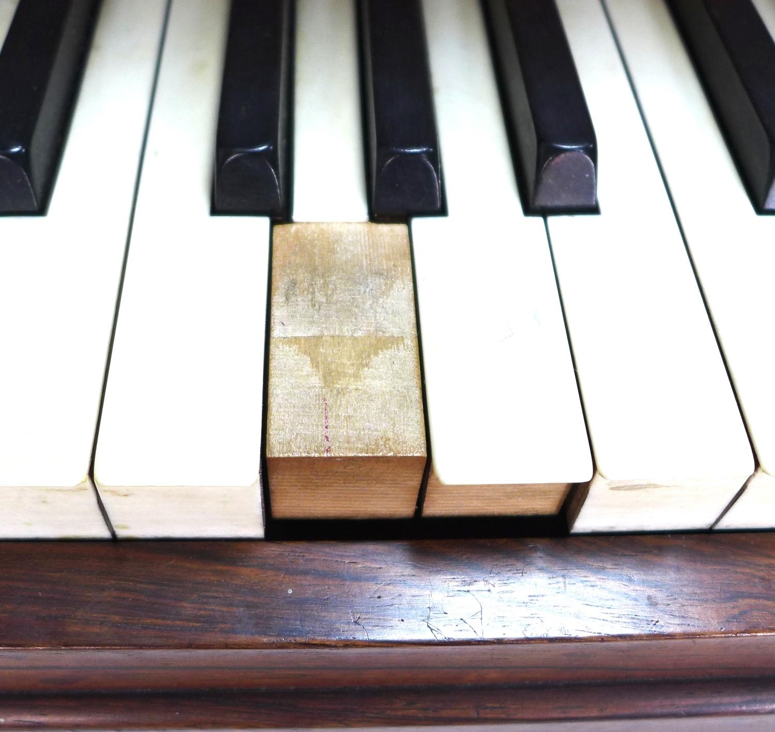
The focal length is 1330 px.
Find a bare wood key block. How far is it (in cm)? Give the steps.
Pixel: (343, 375)
Edge pixels: (341, 223), (345, 516)
Span in pixels = √((345 − 341)² + (516 − 223)²) = 293 px
Real span ≈ 4.3 cm
Distance = focal length × real span / span in pixels = 1330 × 4.3 / 293 = 19.5 cm
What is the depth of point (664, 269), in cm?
21.2
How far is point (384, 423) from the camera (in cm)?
18.8
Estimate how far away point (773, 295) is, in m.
0.21
